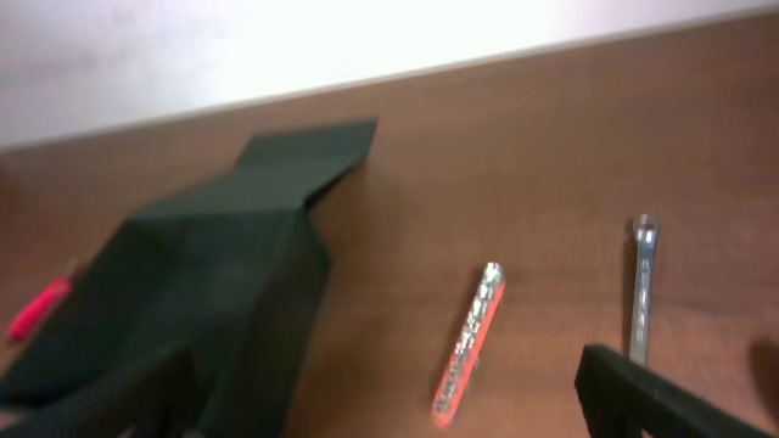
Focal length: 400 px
Q: How far in the gripper's pointing direction does the wrench at (645, 224) lie beyond the fingertips? In m, please. A rough figure will do.
A: 0.23
Q: Need the left-right offset of the wrench at (645, 224) wrt the fingertips. In m, please. A rough figure will do. Positive means right.
A: +0.22
